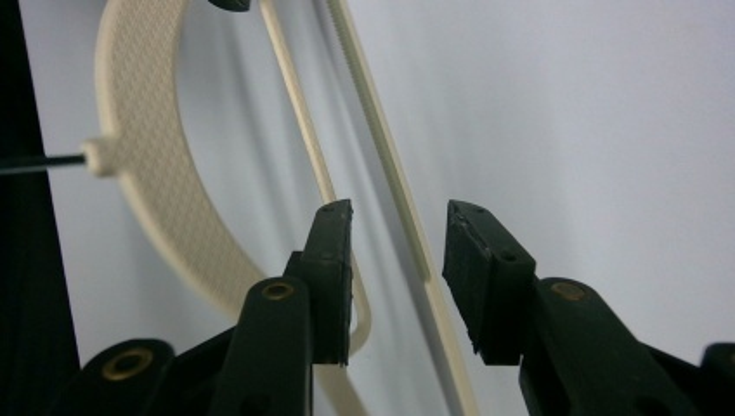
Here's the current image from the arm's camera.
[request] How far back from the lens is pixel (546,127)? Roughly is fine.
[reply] 20 centimeters
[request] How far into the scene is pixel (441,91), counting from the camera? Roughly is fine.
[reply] 20 centimeters
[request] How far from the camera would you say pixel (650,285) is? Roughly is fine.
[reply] 20 centimeters
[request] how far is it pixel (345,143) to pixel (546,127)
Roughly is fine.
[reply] 11 centimeters
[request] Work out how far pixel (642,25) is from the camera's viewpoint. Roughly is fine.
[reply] 21 centimeters
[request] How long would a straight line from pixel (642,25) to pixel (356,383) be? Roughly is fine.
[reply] 25 centimeters
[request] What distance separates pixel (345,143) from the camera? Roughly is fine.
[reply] 19 centimeters
